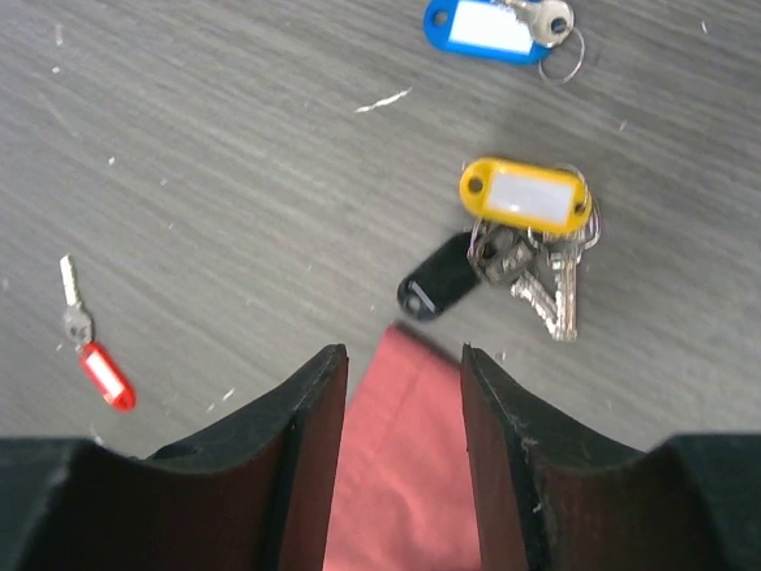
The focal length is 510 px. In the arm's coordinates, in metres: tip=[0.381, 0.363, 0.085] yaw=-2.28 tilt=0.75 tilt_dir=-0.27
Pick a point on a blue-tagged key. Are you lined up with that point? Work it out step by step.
Blue-tagged key: pixel (471, 25)
Going straight down, the gripper lands at: (466, 306)
Offset right in the image ≈ 0.002 m
Offset up in the image ≈ 0.104 m
Image right, in the arm's axes = (cos(yaw), sin(yaw)) = (cos(-2.28), sin(-2.28)) = (-0.651, -0.759)
Image up, in the arm's axes = (-sin(yaw), cos(yaw)) = (0.759, -0.651)
Move = offset right · image right + offset up · image up = 0.002 · (-0.651, -0.759) + 0.104 · (0.759, -0.651) = (0.078, -0.069) m
Target = tip + move = (0.381, 0.363) + (0.078, -0.069) = (0.459, 0.294) m
Distance to move = √(0.078² + (-0.069)²) = 0.104 m
Lined up (within 0.02 m)? 0.104 ≥ 0.02, so no
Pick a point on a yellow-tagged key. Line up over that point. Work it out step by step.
Yellow-tagged key: pixel (504, 192)
Going straight down, the gripper lands at: (466, 306)
Offset right in the image ≈ 0.016 m
Offset up in the image ≈ 0.046 m
Image right, in the arm's axes = (cos(yaw), sin(yaw)) = (cos(-2.28), sin(-2.28)) = (-0.651, -0.759)
Image up, in the arm's axes = (-sin(yaw), cos(yaw)) = (0.759, -0.651)
Move = offset right · image right + offset up · image up = 0.016 · (-0.651, -0.759) + 0.046 · (0.759, -0.651) = (0.024, -0.042) m
Target = tip + move = (0.381, 0.363) + (0.024, -0.042) = (0.405, 0.321) m
Distance to move = √(0.024² + (-0.042)²) = 0.048 m
Already lined up (within 0.02 m)? 0.048 ≥ 0.02, so no
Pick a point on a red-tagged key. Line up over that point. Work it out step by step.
Red-tagged key: pixel (102, 370)
Going straight down, the gripper lands at: (466, 306)
Offset right in the image ≈ -0.228 m
Offset up in the image ≈ -0.061 m
Image right, in the arm's axes = (cos(yaw), sin(yaw)) = (cos(-2.28), sin(-2.28)) = (-0.651, -0.759)
Image up, in the arm's axes = (-sin(yaw), cos(yaw)) = (0.759, -0.651)
Move = offset right · image right + offset up · image up = -0.228 · (-0.651, -0.759) + (-0.061) · (0.759, -0.651) = (0.102, 0.213) m
Target = tip + move = (0.381, 0.363) + (0.102, 0.213) = (0.483, 0.576) m
Distance to move = √(0.102² + 0.213²) = 0.236 m
Already lined up (within 0.02 m)? 0.236 ≥ 0.02, so no
